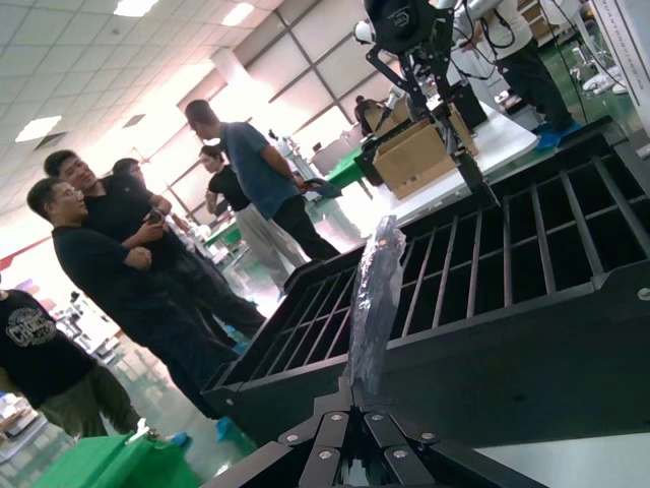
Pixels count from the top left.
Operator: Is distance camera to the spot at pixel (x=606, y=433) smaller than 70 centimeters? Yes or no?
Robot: Yes
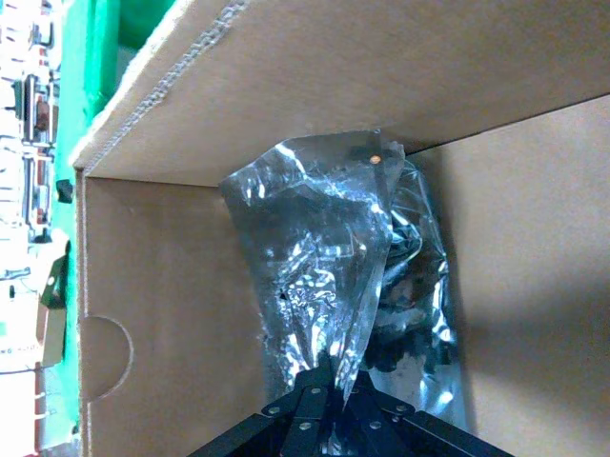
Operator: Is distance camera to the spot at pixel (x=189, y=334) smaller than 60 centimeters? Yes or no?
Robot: Yes
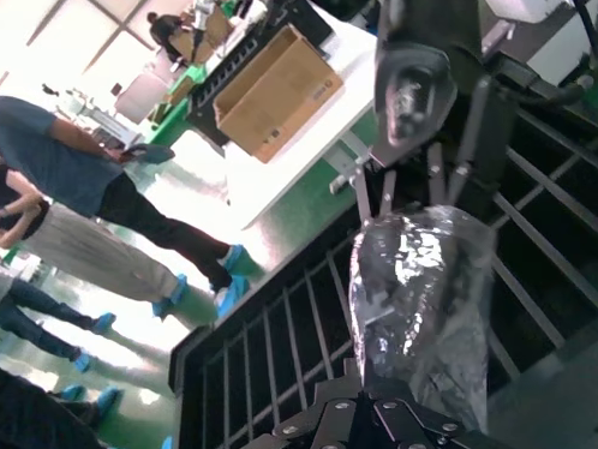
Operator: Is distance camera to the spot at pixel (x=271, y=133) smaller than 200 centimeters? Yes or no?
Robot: Yes
